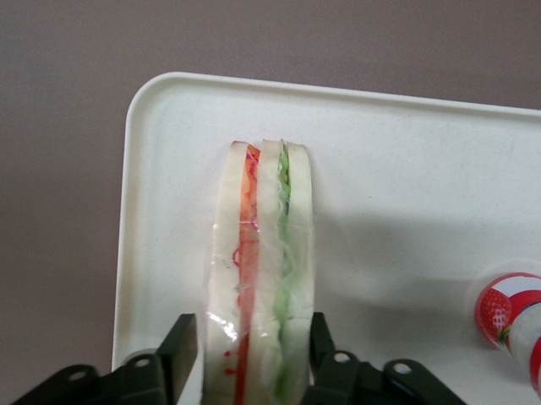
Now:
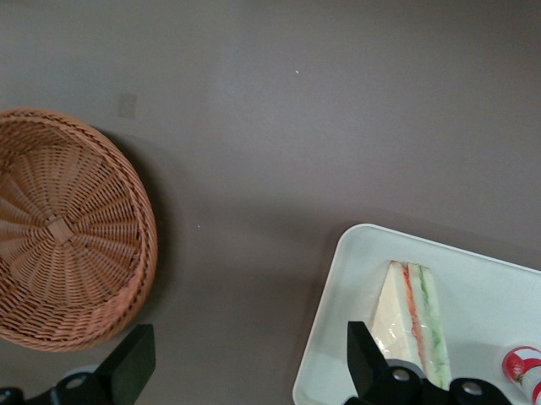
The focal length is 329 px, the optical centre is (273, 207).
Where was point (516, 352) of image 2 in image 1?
[495, 286]
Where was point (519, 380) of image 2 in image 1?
[504, 338]
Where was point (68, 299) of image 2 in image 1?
out of view
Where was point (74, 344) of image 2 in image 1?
out of view
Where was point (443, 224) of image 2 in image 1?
[319, 55]
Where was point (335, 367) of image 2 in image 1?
hidden
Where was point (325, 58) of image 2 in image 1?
out of view
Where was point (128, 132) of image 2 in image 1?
out of view
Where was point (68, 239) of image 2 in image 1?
out of view
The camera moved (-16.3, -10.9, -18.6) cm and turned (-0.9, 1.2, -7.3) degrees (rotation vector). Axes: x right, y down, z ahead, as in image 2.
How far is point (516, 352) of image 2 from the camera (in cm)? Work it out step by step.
In image 1: (495, 286)
Lens distortion: small
Corrected for the turn = (495, 286) rotated by (0.9, -1.2, 7.3) degrees = (473, 306)
Parallax in y = 306 − 352 = -46 px
Pixels from centre = 306 − 207 = 99 px
Depth = (focal length × move down − pixels from centre × move ahead) / parallax = (329 × (-10.9) − 99 × (-18.6)) / (-46) = (-3586.1 − (-1841.4)) / (-46) = -1744.7 / (-46) = 37.9 cm
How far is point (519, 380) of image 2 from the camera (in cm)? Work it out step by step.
In image 1: (504, 338)
Lens distortion: small
Corrected for the turn = (504, 338) rotated by (0.9, -1.2, 7.3) degrees = (475, 358)
Parallax in x = 475 − 519 = -44 px
Pixels from centre = 475 − 273 = 202 px
Depth = (focal length × move right − pixels from centre × move ahead) / parallax = (329 × (-16.3) − 202 × (-18.6)) / (-44) = (-5362.7 − (-3757.2)) / (-44) = -1605.5 / (-44) = 36.5 cm
